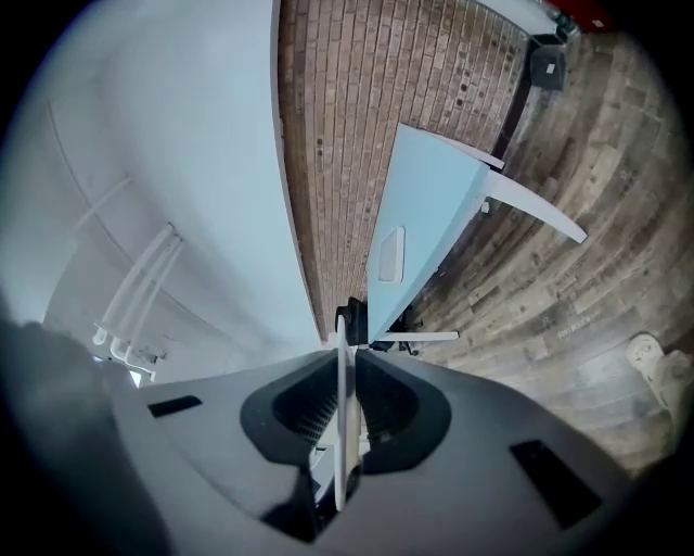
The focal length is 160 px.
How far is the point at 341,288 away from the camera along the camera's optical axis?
2.20 metres

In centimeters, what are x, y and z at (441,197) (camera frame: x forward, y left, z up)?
(38.0, -24.6, 20.5)

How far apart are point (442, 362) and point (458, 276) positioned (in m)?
0.84

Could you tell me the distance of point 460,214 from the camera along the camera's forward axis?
325mm

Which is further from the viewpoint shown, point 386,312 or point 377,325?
point 377,325

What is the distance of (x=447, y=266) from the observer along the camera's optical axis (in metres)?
1.51

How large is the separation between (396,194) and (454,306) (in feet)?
3.76

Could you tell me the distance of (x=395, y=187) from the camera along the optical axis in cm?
80.9

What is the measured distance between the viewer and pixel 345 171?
101.1 cm

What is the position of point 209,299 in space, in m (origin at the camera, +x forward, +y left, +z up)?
(2.223, 2.310, -0.416)

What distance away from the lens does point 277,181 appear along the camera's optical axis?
953 mm

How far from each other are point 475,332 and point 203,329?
356.4cm

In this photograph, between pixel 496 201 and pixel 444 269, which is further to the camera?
pixel 444 269

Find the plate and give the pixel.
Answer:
[342, 414]

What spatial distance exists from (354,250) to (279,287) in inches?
43.43

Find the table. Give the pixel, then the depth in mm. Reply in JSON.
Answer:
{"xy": [425, 207], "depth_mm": 472}

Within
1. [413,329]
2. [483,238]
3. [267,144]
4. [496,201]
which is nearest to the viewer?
[267,144]

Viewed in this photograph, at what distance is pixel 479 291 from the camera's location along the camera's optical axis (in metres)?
1.05

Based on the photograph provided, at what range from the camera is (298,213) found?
130.0 cm
